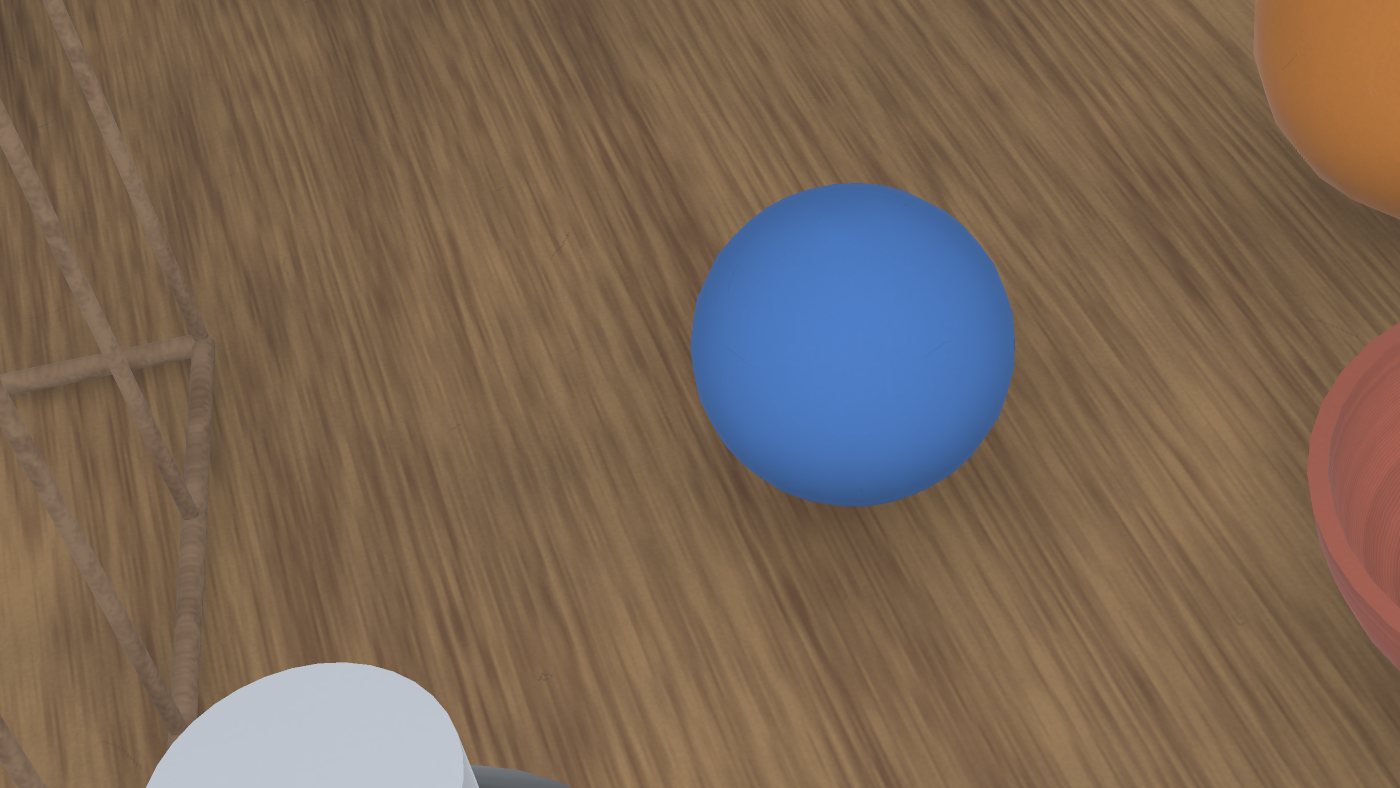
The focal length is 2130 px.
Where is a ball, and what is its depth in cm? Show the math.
Pixel: (853, 344)
Edge pixels: (781, 490), (925, 201)
Span in pixels = √((925 − 781)² + (490 − 201)²) = 323 px
Real span ≈ 5.3 cm
Depth = focal length × real span ÷ span in pixels = 2130 × 5.3 ÷ 323 = 35.0 cm
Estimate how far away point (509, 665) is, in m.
0.360
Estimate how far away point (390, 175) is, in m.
0.462
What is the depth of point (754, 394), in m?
0.342
